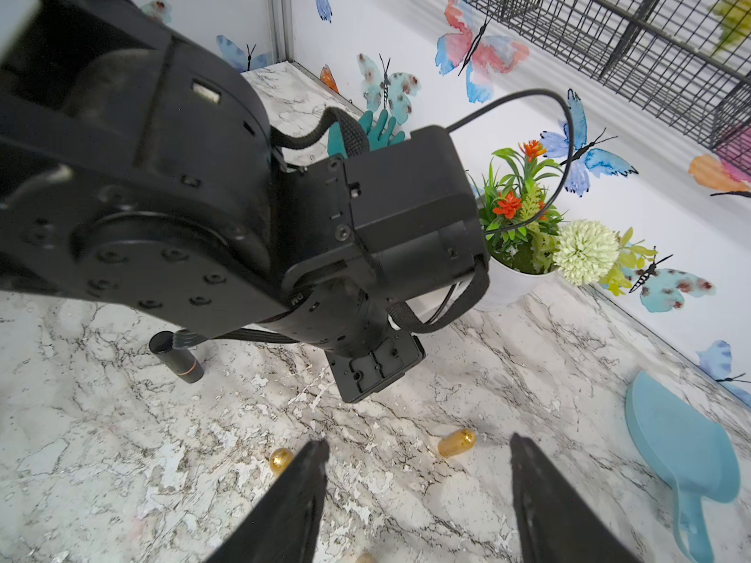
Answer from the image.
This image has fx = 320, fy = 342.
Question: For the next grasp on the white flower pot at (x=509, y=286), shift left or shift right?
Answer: right

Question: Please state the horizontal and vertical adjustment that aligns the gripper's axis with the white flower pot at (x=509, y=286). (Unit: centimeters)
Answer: 11.3 right and 8.5 down

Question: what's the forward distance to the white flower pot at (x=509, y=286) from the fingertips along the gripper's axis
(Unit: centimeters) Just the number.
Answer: 26.7

